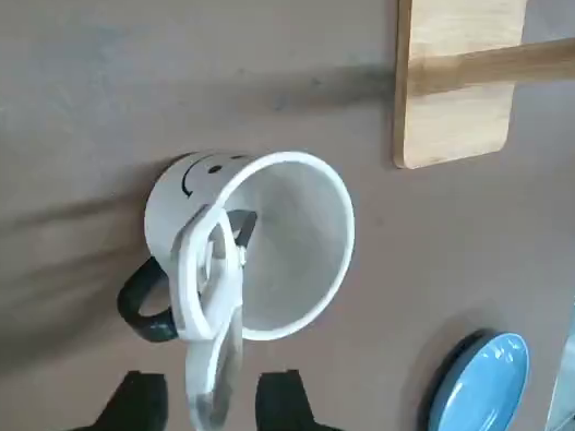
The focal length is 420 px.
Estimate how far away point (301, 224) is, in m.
0.253
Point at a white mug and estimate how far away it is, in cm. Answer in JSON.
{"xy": [309, 247], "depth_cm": 24.9}
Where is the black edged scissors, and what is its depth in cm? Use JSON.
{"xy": [226, 307], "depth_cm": 16.5}
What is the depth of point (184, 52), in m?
0.244
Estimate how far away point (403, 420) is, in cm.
47.7
